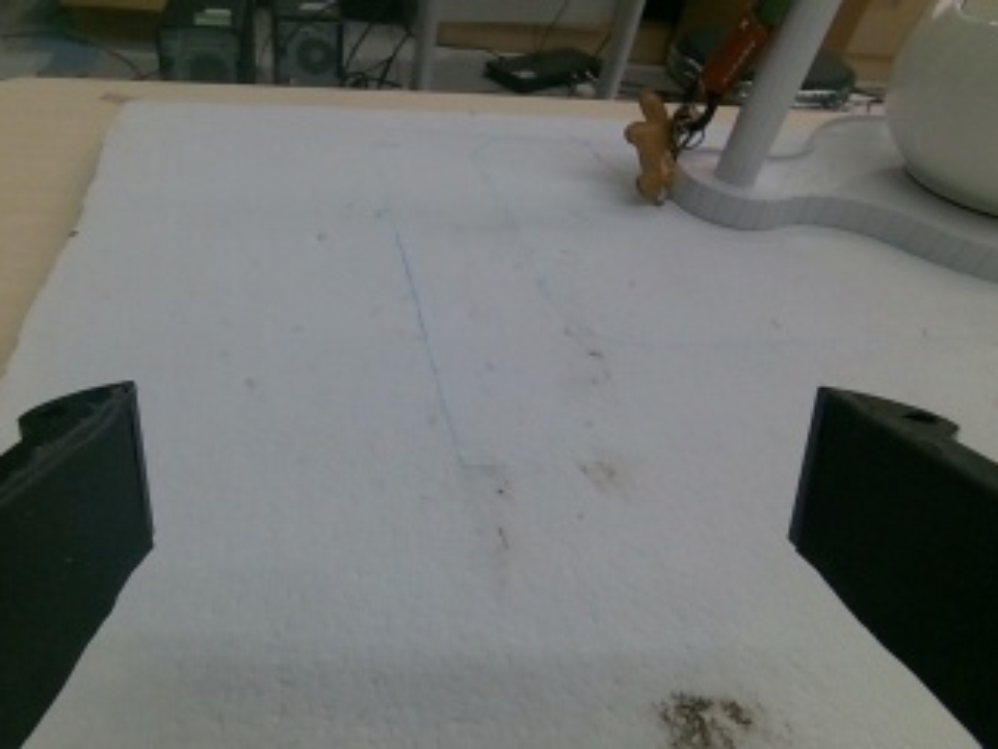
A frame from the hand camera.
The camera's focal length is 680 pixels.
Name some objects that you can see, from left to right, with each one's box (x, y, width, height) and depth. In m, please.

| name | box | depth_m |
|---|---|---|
| black electronic device | [483, 47, 119, 47] | 2.250 |
| brown wooden figure | [624, 91, 53, 115] | 0.326 |

